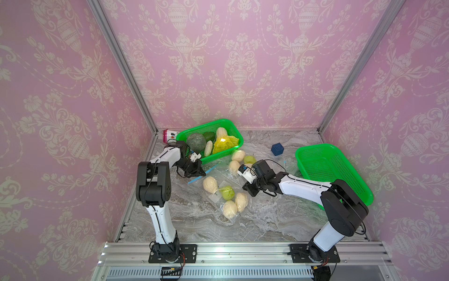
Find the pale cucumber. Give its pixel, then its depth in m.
(208, 148), 1.072 m
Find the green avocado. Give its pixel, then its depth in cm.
(211, 136), 111.6 cm
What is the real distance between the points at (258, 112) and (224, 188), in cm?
55.6
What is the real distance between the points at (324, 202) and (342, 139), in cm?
75.1
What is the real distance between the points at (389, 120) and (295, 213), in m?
0.582
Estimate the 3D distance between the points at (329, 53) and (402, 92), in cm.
35.4
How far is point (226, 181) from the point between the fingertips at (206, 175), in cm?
11.3
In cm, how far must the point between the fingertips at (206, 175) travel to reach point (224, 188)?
13.8
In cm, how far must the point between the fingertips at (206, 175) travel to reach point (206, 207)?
16.3
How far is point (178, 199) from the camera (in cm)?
91.1
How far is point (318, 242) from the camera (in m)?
0.635
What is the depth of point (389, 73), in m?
0.744
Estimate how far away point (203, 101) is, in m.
1.074
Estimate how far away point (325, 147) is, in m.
1.011
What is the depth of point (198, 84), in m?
0.991
